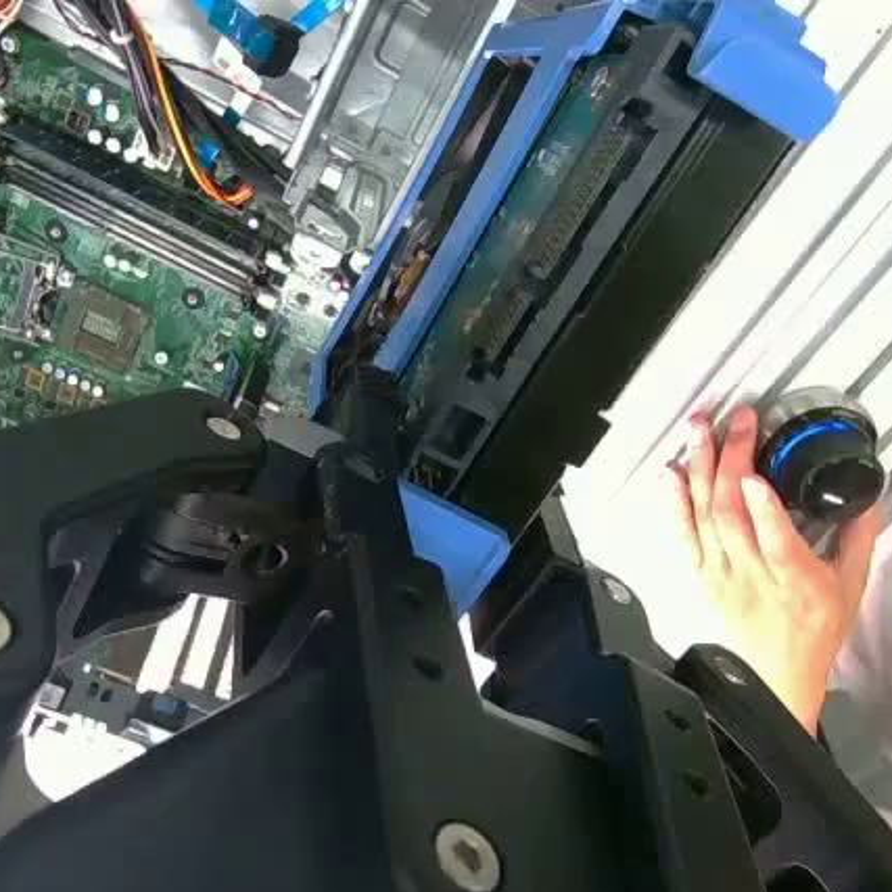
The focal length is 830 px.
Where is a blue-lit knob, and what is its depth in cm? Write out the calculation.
Location: (819, 439)
Endpoints: (820, 389), (820, 519)
Size in pixels = 519 - 389 = 130 px
Real size ≈ 7.3 cm
Depth = focal length · real size / size in pixels = 830 · 7.3 / 130 = 46.6 cm
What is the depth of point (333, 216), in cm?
27.8
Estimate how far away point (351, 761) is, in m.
0.07
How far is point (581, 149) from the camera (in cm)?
11.0
